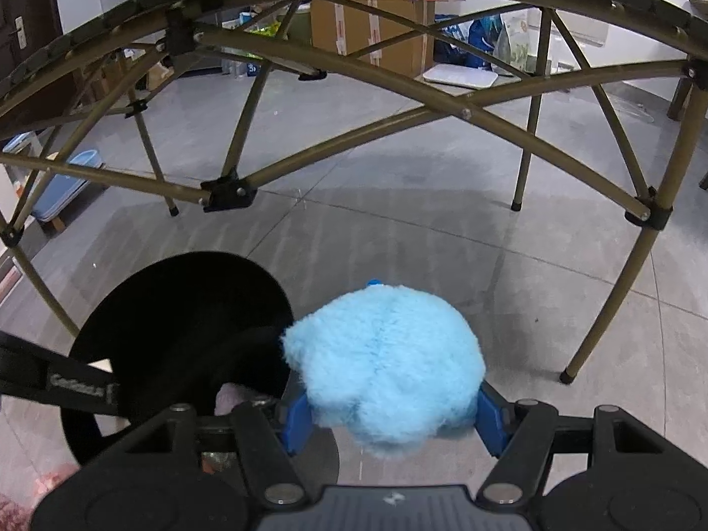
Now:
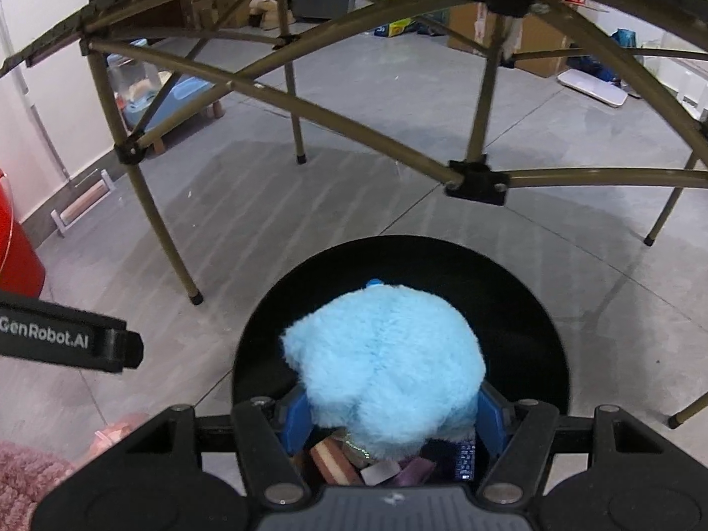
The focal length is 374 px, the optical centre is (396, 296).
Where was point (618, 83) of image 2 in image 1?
[489, 67]
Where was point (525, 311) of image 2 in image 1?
[275, 291]
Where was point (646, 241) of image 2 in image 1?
[513, 207]
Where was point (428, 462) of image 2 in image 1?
hidden
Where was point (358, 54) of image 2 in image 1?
[231, 98]
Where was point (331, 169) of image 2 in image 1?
[200, 214]
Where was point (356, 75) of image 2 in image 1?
[227, 119]
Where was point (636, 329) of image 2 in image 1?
[507, 293]
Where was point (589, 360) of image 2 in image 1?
hidden
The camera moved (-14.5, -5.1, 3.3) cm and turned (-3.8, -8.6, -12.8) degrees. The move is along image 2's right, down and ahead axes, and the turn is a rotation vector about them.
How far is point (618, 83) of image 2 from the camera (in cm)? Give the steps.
In image 1: (489, 67)
Lens distortion: too large to triangulate
Depth by eye ≈ 136.8 cm
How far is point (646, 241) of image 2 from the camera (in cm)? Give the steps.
In image 1: (513, 207)
Lens distortion: too large to triangulate
Depth by eye ≈ 70.1 cm
